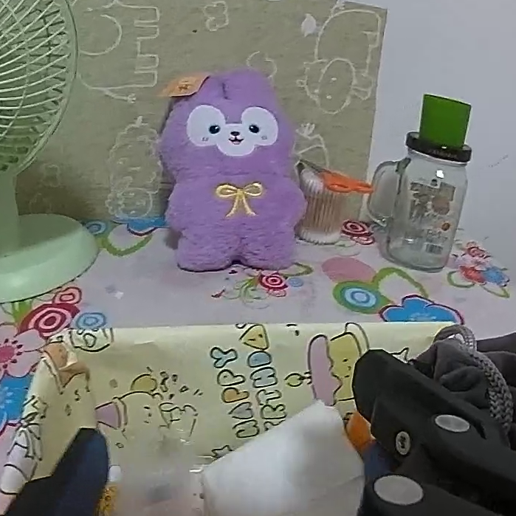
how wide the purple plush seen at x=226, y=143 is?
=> 121 millimetres
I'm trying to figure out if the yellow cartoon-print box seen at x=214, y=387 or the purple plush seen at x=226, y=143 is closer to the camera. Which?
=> the yellow cartoon-print box
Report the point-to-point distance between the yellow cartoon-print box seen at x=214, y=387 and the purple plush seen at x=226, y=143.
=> 289 millimetres
